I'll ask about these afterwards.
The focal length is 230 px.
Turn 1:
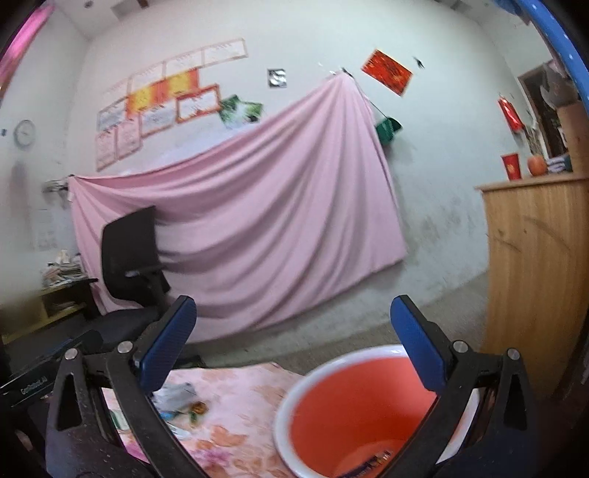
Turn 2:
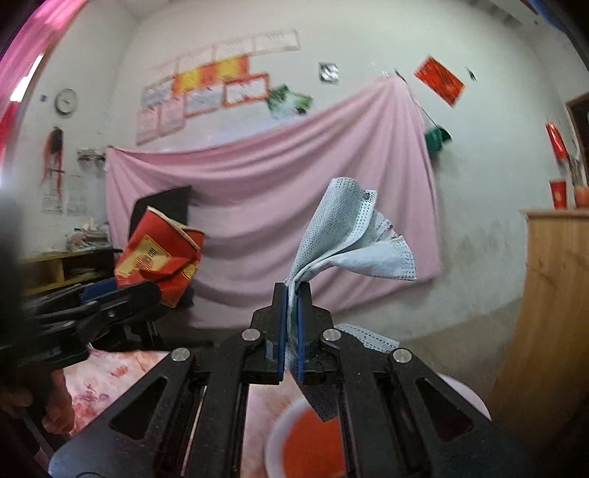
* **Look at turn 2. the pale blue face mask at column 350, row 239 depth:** 124 mm.
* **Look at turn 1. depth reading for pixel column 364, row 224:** 1101 mm.
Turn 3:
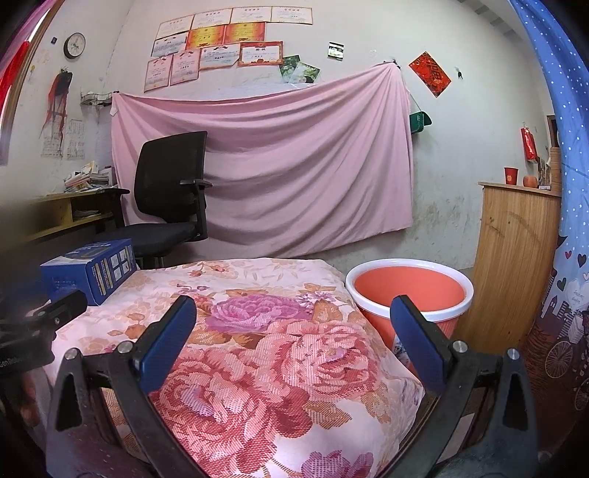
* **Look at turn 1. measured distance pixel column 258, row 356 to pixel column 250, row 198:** 869 mm.
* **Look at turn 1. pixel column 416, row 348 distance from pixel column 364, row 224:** 1074 mm.
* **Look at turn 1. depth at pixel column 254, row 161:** 1046 mm.
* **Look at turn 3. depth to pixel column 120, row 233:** 796 mm.
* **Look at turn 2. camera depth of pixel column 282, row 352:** 73 mm.
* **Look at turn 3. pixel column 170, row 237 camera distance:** 726 mm.
